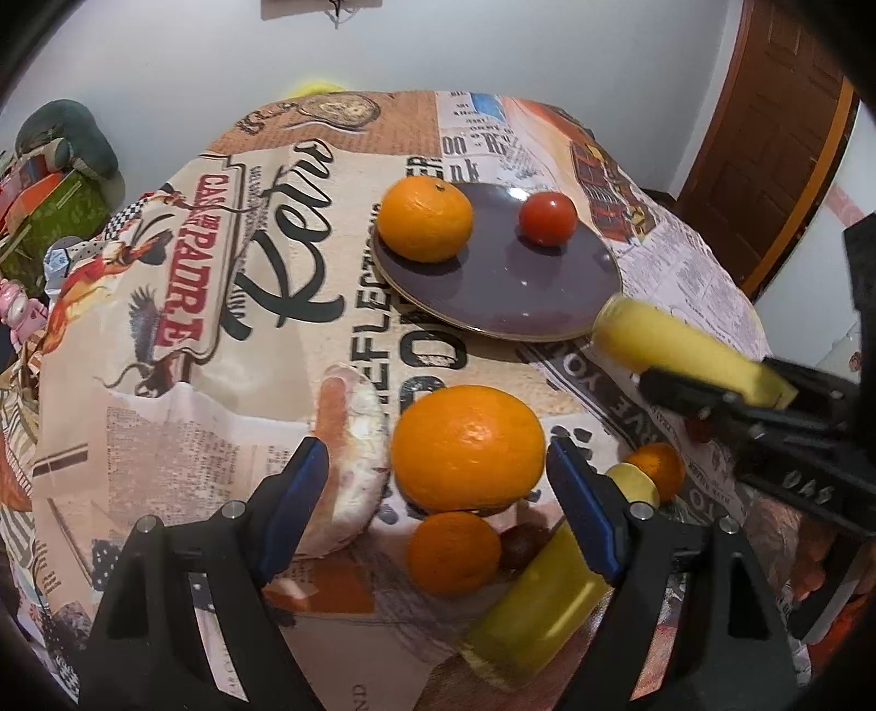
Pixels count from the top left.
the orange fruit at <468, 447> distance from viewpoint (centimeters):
11
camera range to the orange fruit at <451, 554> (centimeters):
10
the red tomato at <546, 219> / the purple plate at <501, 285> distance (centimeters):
7
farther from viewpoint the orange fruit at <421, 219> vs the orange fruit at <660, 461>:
orange fruit at <421, 219>
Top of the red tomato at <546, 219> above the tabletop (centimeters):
4
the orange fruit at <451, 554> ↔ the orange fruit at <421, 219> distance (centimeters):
18
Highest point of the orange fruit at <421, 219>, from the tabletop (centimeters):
5
